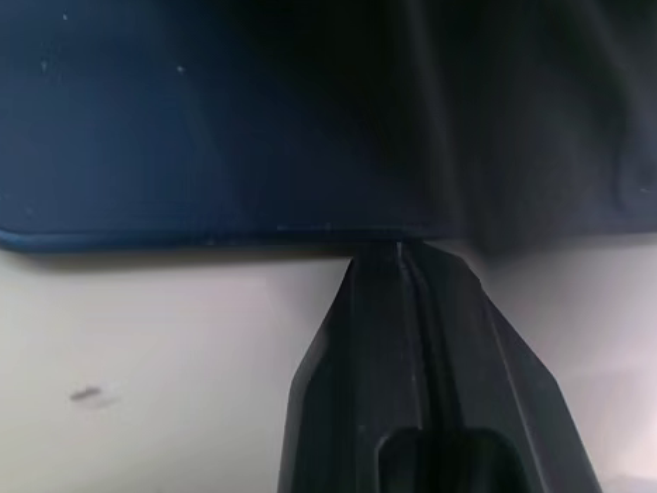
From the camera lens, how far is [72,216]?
0.08 meters

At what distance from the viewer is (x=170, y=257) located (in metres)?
0.09

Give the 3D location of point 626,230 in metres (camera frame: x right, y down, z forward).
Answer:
(0.070, -0.004, 0.126)

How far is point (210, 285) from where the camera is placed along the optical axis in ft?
0.29

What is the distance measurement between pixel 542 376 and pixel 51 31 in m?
0.08

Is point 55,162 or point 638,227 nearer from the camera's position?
point 55,162

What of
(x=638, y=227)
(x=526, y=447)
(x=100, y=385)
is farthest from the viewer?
(x=638, y=227)

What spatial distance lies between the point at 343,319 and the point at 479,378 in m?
0.02

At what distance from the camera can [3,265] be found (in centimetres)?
8.3

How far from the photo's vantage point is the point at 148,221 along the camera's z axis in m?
0.08

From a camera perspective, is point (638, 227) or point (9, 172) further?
point (638, 227)

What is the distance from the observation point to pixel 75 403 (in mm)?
85

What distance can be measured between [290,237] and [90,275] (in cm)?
3.1

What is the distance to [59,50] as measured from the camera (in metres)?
0.08

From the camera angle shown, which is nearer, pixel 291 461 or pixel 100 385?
pixel 291 461

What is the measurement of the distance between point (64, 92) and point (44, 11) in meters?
0.01

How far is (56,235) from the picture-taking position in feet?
0.25

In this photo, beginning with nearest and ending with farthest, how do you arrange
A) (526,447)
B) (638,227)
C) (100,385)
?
(526,447), (100,385), (638,227)

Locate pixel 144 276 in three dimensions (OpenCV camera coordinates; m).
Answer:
(-0.028, 0.005, 0.087)

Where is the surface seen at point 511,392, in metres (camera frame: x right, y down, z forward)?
(0.020, 0.016, 0.061)

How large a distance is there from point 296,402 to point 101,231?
0.122ft

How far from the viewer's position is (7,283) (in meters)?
0.08

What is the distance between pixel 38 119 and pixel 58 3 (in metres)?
0.02
